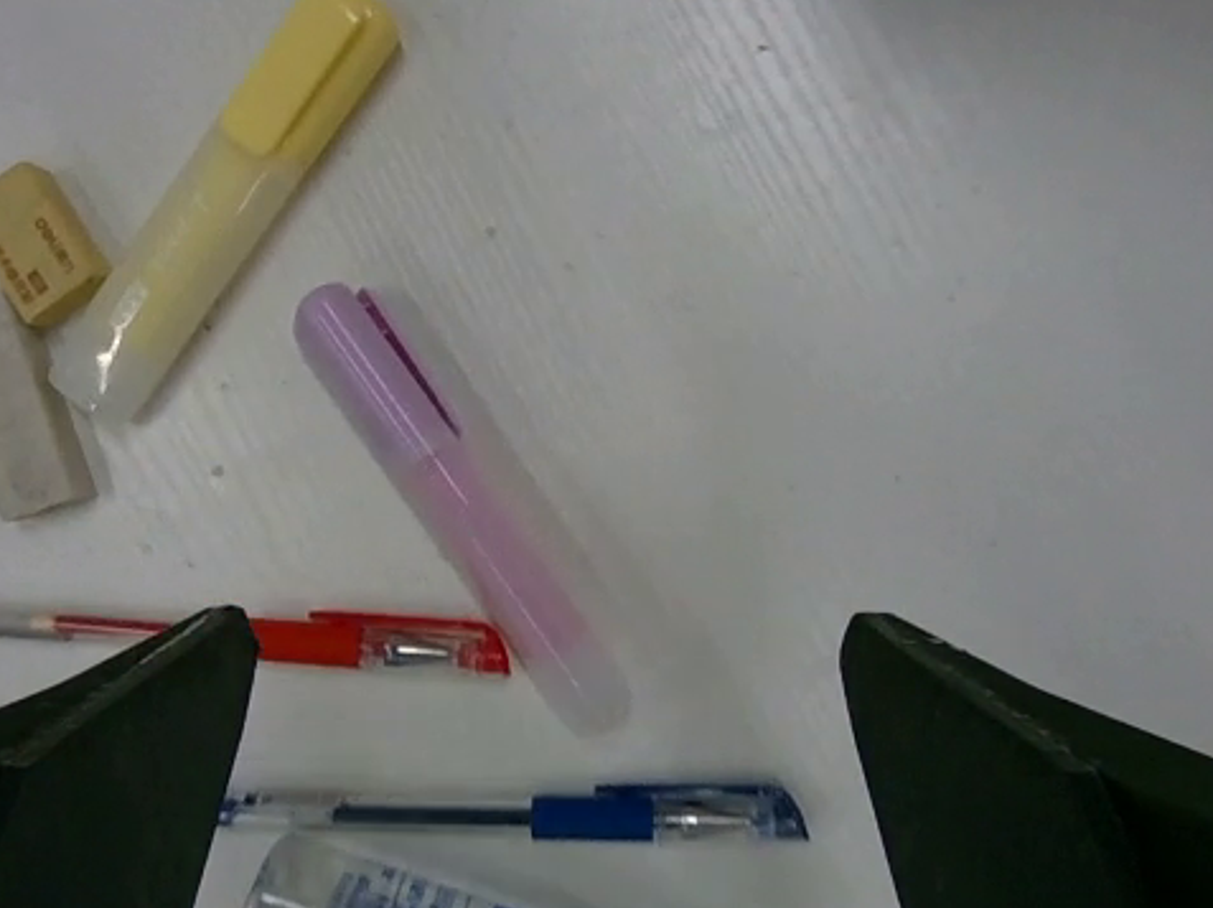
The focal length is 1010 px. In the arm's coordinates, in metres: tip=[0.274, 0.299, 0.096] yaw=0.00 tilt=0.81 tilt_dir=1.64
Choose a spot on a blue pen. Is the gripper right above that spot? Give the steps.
Blue pen: at (512, 817)
Spot straight below the gripper: (575, 559)
Offset right in the picture ≈ -0.016 m
Offset up in the picture ≈ -0.063 m
Picture right, in the arm's axes = (cos(yaw), sin(yaw)) = (cos(0.00), sin(0.00)) = (1.000, 0.000)
Picture up, in the arm's axes = (-sin(yaw), cos(yaw)) = (0.000, 1.000)
Move = offset right × picture right + offset up × picture up = -0.016 × (1.000, 0.000) + (-0.063) × (0.000, 1.000) = (-0.016, -0.063) m
New position = tip + move = (0.274, 0.299) + (-0.016, -0.063) = (0.258, 0.236) m
Length of the move = √((-0.016)² + (-0.063)²) = 0.065 m
Lined up (within 0.02 m)? 0.065 ≥ 0.02, so no
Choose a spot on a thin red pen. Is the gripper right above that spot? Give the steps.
Thin red pen: at (311, 642)
Spot straight below the gripper: (575, 559)
Offset right in the picture ≈ -0.064 m
Offset up in the picture ≈ -0.019 m
Picture right, in the arm's axes = (cos(yaw), sin(yaw)) = (cos(0.00), sin(0.00)) = (1.000, 0.000)
Picture up, in the arm's axes = (-sin(yaw), cos(yaw)) = (0.000, 1.000)
Move = offset right × picture right + offset up × picture up = -0.064 × (1.000, 0.000) + (-0.019) × (0.000, 1.000) = (-0.064, -0.019) m
New position = tip + move = (0.274, 0.299) + (-0.064, -0.019) = (0.210, 0.280) m
Length of the move = √((-0.064)² + (-0.019)²) = 0.067 m
Lined up (within 0.02 m)? 0.067 ≥ 0.02, so no
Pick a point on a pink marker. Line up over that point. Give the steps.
Pink marker: at (461, 504)
Spot straight below the gripper: (575, 559)
Offset right in the picture ≈ -0.027 m
Offset up in the picture ≈ 0.014 m
Picture right, in the arm's axes = (cos(yaw), sin(yaw)) = (cos(0.00), sin(0.00)) = (1.000, 0.000)
Picture up, in the arm's axes = (-sin(yaw), cos(yaw)) = (0.000, 1.000)
Move = offset right × picture right + offset up × picture up = -0.027 × (1.000, 0.000) + 0.014 × (0.000, 1.000) = (-0.027, 0.014) m
New position = tip + move = (0.274, 0.299) + (-0.027, 0.014) = (0.247, 0.313) m
Length of the move = √((-0.027)² + 0.014²) = 0.030 m
Lined up to begin with (within 0.02 m)? 0.030 ≥ 0.02, so no
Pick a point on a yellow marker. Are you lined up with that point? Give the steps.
Yellow marker: at (232, 192)
Spot straight below the gripper: (575, 559)
Offset right in the picture ≈ -0.078 m
Offset up in the picture ≈ 0.087 m
Picture right, in the arm's axes = (cos(yaw), sin(yaw)) = (cos(0.00), sin(0.00)) = (1.000, 0.000)
Picture up, in the arm's axes = (-sin(yaw), cos(yaw)) = (0.000, 1.000)
Move = offset right × picture right + offset up × picture up = -0.078 × (1.000, 0.000) + 0.087 × (0.000, 1.000) = (-0.078, 0.087) m
New position = tip + move = (0.274, 0.299) + (-0.078, 0.087) = (0.196, 0.386) m
Length of the move = √((-0.078)² + 0.087²) = 0.117 m
Lined up (within 0.02 m)? 0.117 ≥ 0.02, so no
